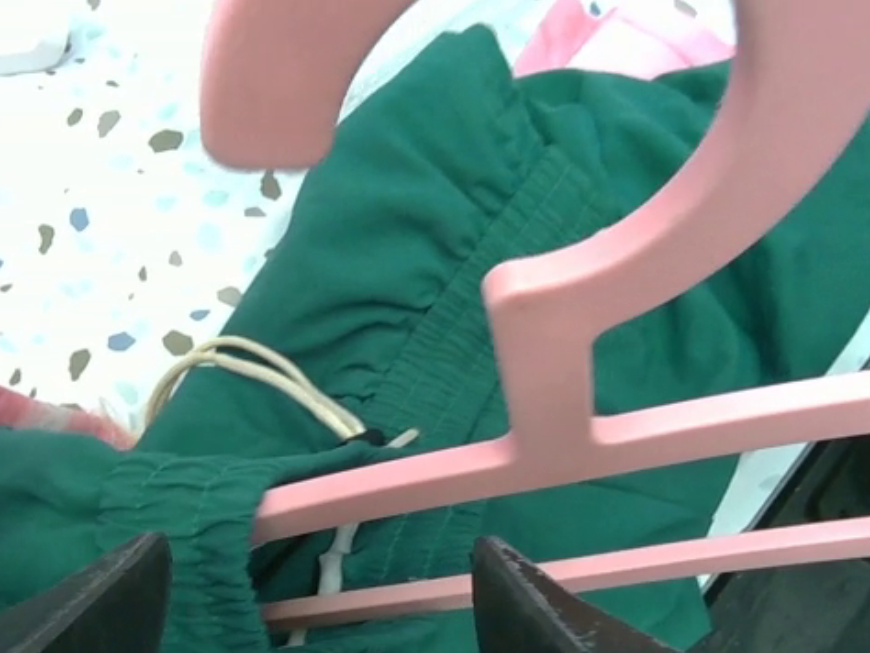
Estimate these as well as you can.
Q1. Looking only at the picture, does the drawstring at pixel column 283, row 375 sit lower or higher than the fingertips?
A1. Higher.

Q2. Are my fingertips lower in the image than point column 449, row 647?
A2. Nope.

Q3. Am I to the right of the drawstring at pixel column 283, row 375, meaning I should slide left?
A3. Yep.

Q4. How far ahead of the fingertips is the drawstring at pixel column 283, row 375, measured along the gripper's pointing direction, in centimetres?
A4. About 15.6 cm.

